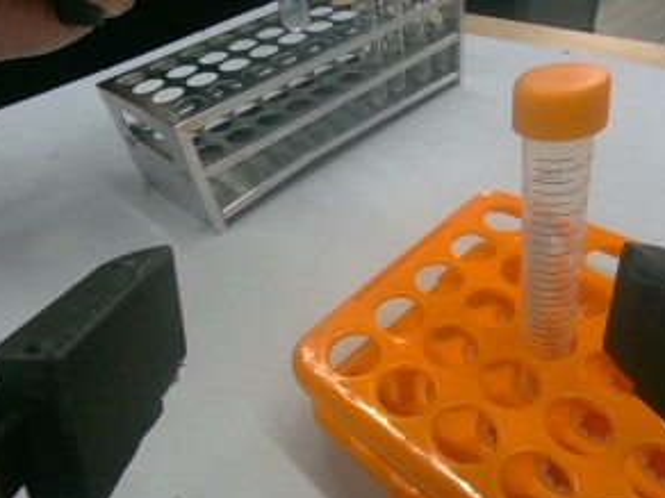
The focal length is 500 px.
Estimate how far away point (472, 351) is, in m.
0.164
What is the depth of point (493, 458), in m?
0.133
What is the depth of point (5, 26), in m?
0.260
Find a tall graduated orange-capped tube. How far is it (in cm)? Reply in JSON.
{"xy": [563, 92], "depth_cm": 10.7}
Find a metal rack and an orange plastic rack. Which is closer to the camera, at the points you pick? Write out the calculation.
Metal rack: pixel (212, 155), depth ≈ 28.3 cm
Orange plastic rack: pixel (511, 444), depth ≈ 13.6 cm
Comparison: 13.6 < 28.3
Closer to the camera: orange plastic rack
